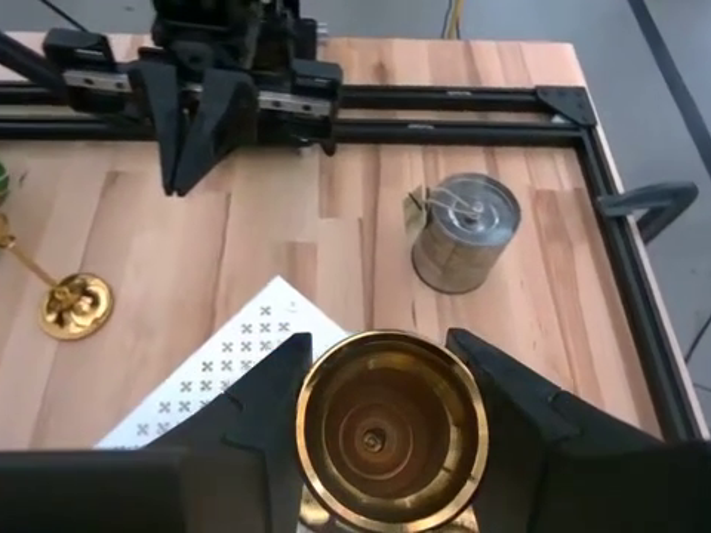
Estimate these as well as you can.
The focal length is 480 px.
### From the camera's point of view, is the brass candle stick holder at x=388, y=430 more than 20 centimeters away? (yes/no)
no

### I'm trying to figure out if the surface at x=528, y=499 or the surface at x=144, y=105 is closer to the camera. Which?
the surface at x=528, y=499

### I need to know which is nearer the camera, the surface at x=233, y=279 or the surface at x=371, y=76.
the surface at x=233, y=279

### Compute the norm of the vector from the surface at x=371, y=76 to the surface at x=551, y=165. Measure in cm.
24.1 centimeters

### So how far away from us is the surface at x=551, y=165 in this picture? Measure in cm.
55.2 centimeters

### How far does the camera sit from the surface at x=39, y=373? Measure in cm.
40.4 centimeters

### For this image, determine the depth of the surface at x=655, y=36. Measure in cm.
208.2 centimeters

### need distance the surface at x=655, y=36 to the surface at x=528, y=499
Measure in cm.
257.2 centimeters

